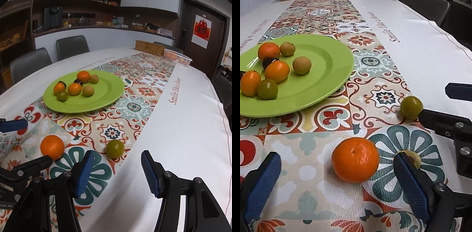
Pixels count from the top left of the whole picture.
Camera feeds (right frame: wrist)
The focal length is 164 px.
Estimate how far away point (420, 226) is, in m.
0.102
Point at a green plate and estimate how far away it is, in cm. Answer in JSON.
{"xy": [329, 62], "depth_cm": 24.9}
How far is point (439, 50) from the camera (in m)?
0.322
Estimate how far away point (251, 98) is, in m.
0.196
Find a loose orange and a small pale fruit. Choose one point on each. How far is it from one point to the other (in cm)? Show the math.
Loose orange: pixel (355, 159), depth ~ 12.0 cm
Small pale fruit: pixel (415, 157), depth ~ 14.8 cm
Offset in the image plane ~ 6.7 cm
Depth offset = 14.8 - 12.0 = 2.8 cm
Straight-line distance = sqrt(offset in the image plane**2 + depth offset**2) = sqrt(6.7**2 + 2.8**2) = 7.3 cm
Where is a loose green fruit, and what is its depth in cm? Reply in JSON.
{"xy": [411, 107], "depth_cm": 17.2}
